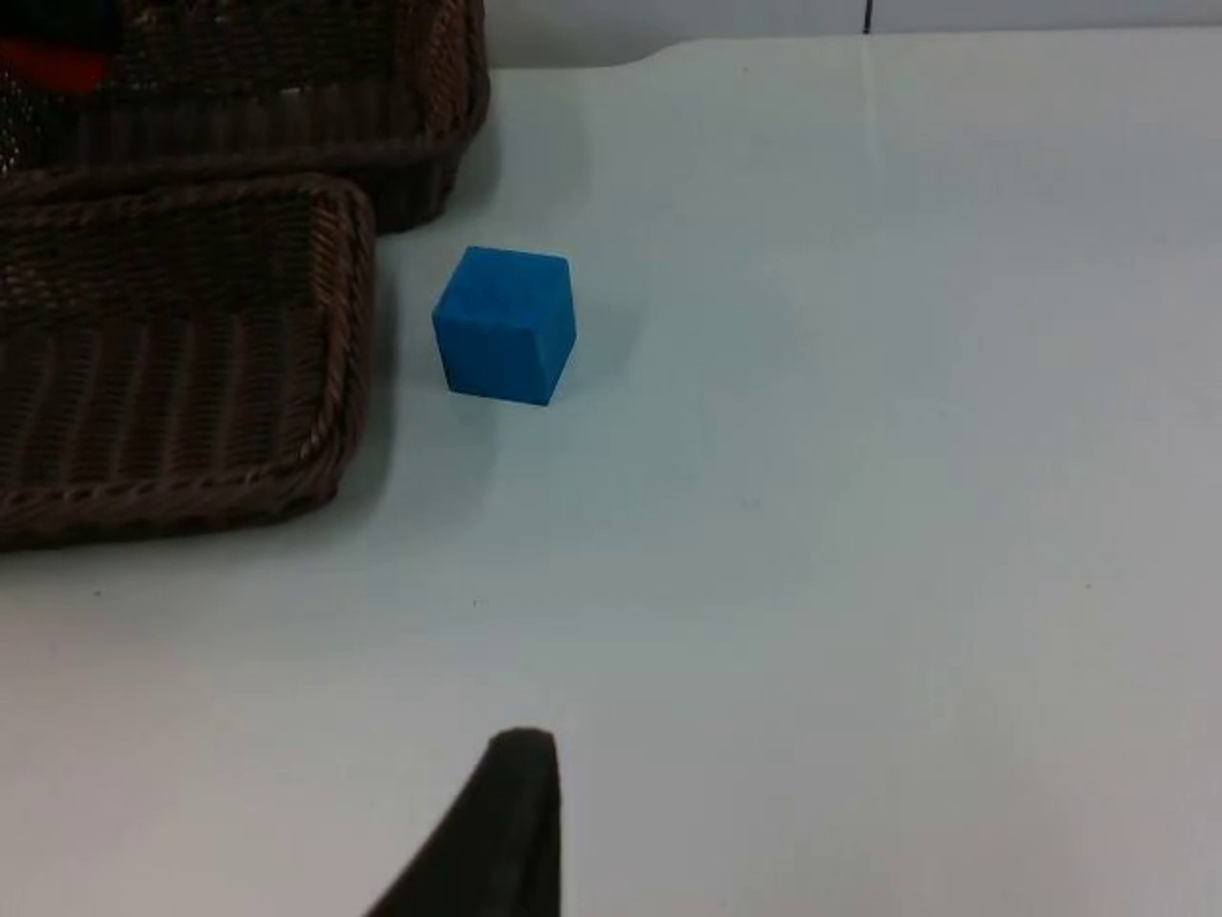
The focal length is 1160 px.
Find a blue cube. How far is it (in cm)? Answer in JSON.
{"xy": [503, 316], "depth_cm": 50.6}
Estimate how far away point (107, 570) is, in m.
0.494
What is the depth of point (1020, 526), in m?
0.475
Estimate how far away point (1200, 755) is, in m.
0.407
